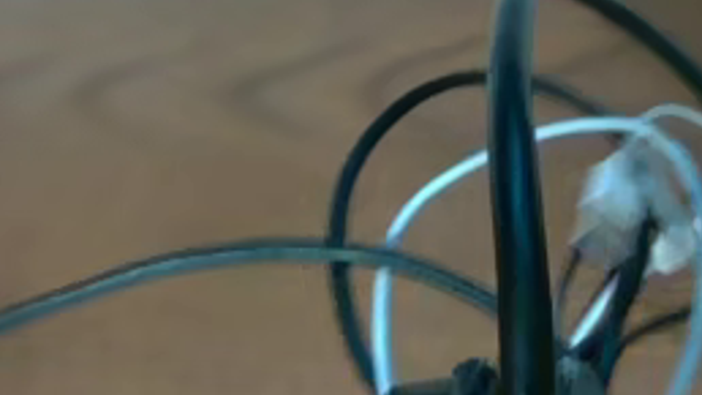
The point at (224, 44) appears at a camera distance of 63 cm.
Compared with the point at (485, 393), the point at (374, 347) is farther from the lens by 44 cm.
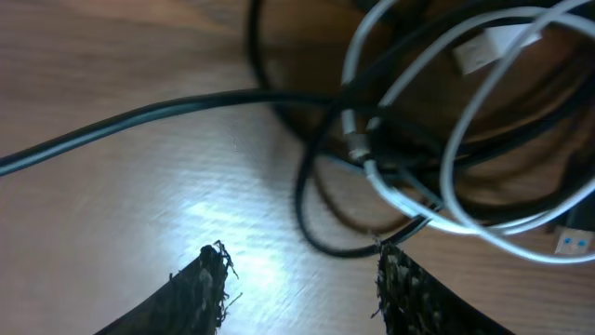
The point at (528, 267) appears at a camera distance of 15 cm.
Compared with the point at (187, 304), the point at (99, 154) is farther from the lens by 7 cm.
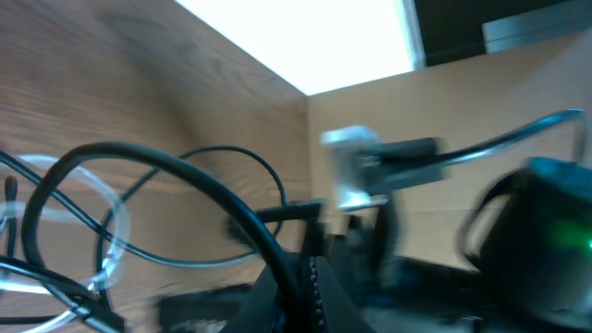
The point at (235, 80) appears at a camera distance of 68 cm.
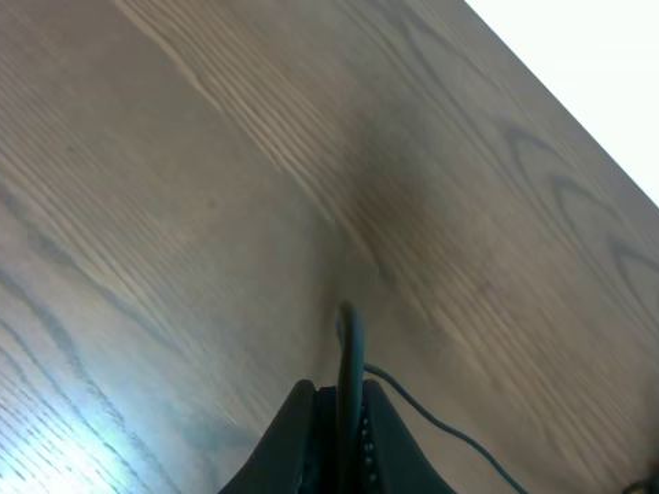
The point at (28, 378) appears at a camera distance of 35 cm.
